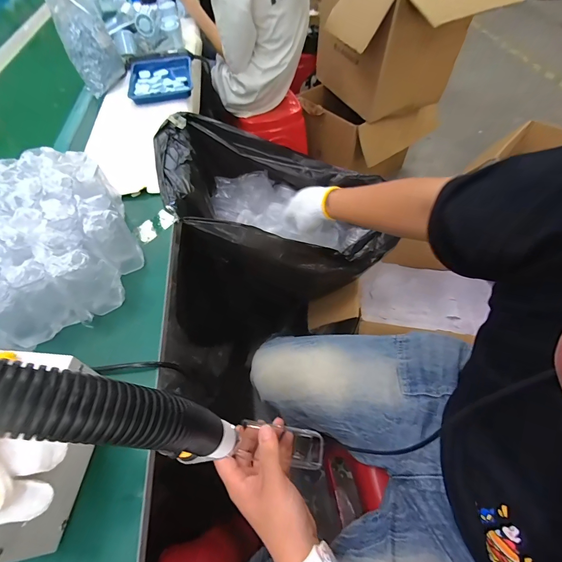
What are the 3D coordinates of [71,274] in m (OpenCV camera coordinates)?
(-0.254, -0.008, 0.361)

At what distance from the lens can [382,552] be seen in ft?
1.206

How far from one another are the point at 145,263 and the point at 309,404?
14.27 inches

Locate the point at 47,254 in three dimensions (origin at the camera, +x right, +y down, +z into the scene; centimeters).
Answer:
(-29.0, -3.3, 37.0)

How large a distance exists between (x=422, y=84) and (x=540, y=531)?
155.3 cm

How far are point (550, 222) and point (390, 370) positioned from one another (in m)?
0.335

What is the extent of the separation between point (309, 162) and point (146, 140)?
44.3 cm

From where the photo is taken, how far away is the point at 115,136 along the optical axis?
80.7 cm

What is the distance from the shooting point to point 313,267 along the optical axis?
27.34 inches

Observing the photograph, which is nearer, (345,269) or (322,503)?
(345,269)

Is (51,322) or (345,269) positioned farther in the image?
(345,269)

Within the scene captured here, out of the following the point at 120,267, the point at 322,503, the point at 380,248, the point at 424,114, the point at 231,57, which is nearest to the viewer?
the point at 120,267

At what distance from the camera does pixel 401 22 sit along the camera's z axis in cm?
106.5

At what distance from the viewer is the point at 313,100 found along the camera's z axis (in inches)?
55.21

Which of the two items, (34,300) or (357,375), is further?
(357,375)

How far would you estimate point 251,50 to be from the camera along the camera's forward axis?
1059mm

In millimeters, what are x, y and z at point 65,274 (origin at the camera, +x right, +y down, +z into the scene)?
(-259, -8, 359)

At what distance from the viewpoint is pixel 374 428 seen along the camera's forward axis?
1.623ft

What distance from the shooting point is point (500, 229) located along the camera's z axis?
262mm

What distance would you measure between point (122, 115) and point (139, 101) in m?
0.059

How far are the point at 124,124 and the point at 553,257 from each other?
91.9 centimetres

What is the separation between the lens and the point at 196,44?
103.8 cm

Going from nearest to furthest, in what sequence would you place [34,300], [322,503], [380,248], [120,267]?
1. [34,300]
2. [120,267]
3. [380,248]
4. [322,503]
